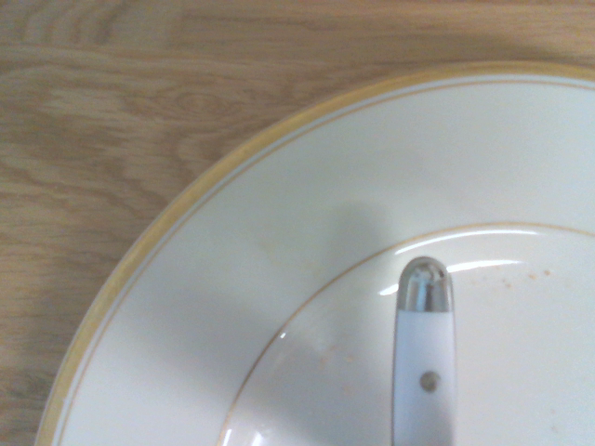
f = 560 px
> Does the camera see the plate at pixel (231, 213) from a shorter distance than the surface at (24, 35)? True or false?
True.
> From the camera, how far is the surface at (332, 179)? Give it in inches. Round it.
Around 6 in.
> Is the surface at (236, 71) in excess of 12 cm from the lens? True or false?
True.
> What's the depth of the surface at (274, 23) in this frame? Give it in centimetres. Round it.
Around 18 cm.
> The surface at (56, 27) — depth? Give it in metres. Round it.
Around 0.18 m.
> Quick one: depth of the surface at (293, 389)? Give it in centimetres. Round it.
Around 16 cm.
